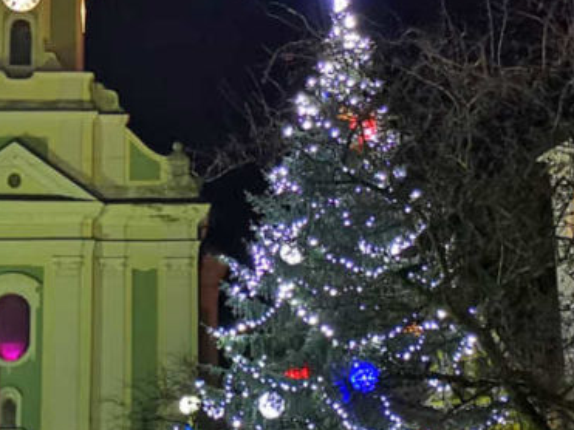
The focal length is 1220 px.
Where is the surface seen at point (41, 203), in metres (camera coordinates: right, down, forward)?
(-9.75, -0.46, 47.71)

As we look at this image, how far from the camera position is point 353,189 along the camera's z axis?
1496 centimetres

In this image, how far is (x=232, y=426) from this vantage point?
19246 mm

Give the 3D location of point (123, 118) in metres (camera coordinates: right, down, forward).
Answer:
(-6.97, -4.10, 51.16)

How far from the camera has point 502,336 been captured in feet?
38.8

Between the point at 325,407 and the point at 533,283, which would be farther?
the point at 325,407

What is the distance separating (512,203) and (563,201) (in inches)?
17.7

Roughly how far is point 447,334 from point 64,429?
32222 mm

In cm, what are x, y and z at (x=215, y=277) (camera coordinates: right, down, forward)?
(-370, 323, 6270)

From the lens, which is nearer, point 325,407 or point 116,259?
point 325,407

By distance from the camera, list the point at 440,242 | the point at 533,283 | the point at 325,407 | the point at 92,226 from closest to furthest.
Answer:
the point at 440,242 → the point at 533,283 → the point at 325,407 → the point at 92,226

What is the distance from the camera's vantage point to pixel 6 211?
4790 centimetres

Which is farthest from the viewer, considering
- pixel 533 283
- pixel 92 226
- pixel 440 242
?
pixel 92 226

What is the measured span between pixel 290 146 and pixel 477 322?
2.69 metres

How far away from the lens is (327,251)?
18.9m

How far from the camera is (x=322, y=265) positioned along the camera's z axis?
18.8 meters

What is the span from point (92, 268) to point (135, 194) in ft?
12.3

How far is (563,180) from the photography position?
1084cm

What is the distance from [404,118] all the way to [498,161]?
98cm

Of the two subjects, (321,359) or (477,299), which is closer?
(477,299)

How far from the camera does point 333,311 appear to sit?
53.5 ft

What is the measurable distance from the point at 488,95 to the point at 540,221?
195cm

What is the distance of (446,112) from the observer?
34.9 ft
